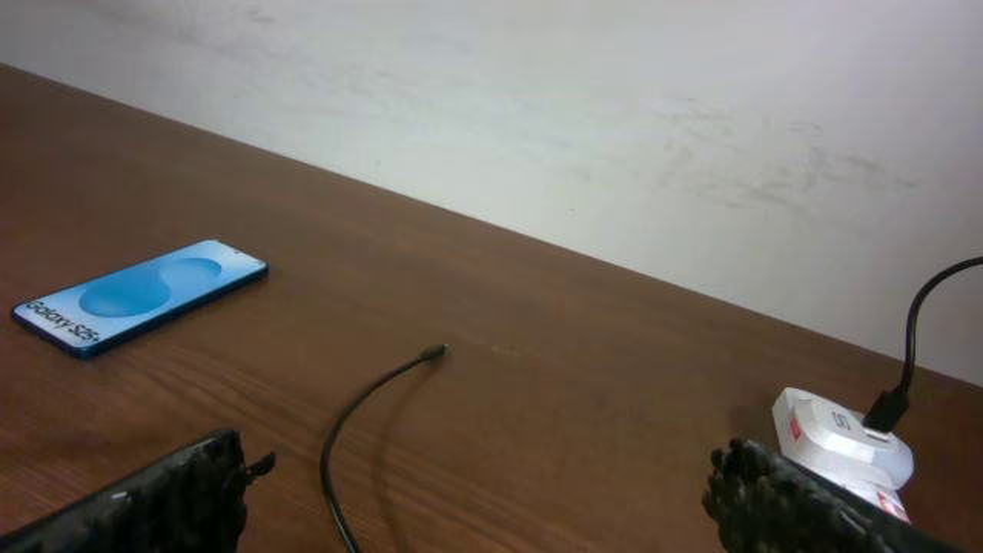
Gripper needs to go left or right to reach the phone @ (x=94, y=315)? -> Left!
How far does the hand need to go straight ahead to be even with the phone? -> 8.9 inches ahead.
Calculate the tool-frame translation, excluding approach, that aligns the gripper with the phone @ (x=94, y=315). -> It's 10.8 inches to the left and 3.8 inches down in the gripper's frame.
